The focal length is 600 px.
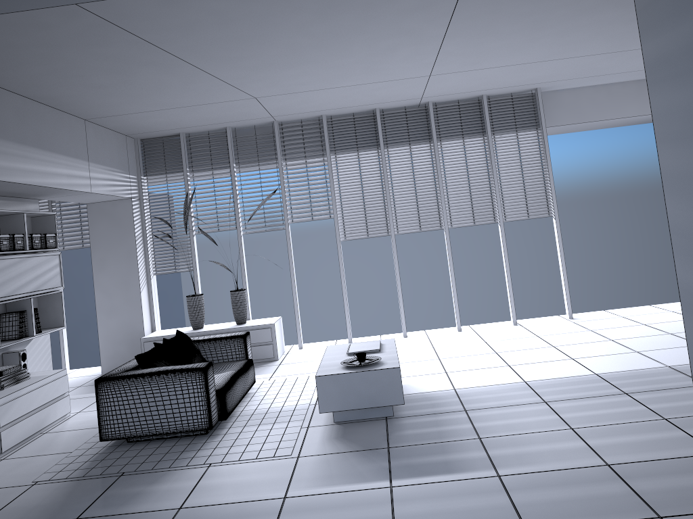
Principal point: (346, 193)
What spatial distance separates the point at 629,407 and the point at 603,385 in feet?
1.87

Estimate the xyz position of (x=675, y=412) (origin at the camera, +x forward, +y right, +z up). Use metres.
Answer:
(3.97, 2.19, -1.46)

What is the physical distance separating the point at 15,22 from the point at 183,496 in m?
3.17

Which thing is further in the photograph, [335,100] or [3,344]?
[335,100]

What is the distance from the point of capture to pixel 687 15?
1455mm

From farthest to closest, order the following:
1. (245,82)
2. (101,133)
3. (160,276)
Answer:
(160,276) → (101,133) → (245,82)

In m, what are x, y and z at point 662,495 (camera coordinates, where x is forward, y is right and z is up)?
(2.89, 1.53, -1.47)

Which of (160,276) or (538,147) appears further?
(160,276)

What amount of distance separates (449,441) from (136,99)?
14.5 ft

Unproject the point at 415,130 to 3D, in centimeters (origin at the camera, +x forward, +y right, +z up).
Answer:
(806, 94, 85)

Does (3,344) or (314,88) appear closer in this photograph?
(3,344)

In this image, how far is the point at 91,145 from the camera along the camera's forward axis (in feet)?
22.4

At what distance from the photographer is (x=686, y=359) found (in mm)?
5193

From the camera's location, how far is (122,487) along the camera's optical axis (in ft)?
12.5

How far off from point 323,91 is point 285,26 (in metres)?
2.20

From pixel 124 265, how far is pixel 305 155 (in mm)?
2765

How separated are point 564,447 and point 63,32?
4264 mm

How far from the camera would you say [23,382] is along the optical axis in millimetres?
5342

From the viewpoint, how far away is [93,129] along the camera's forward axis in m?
6.92

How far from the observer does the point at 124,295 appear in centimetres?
771

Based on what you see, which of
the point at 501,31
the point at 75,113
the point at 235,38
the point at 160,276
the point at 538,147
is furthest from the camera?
the point at 160,276

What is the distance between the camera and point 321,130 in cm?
811

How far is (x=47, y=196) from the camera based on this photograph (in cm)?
650
